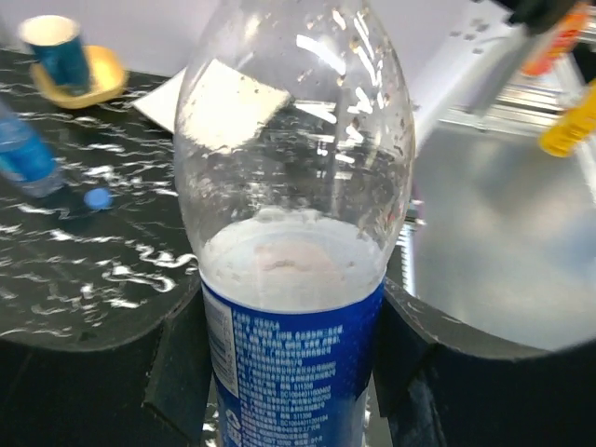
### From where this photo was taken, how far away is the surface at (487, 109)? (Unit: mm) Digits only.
757

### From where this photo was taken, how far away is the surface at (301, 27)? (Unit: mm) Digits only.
84

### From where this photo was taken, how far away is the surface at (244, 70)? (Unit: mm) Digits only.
85

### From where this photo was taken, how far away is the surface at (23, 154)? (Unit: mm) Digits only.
479

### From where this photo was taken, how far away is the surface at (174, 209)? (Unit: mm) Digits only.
574

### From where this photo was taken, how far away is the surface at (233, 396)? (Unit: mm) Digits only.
103

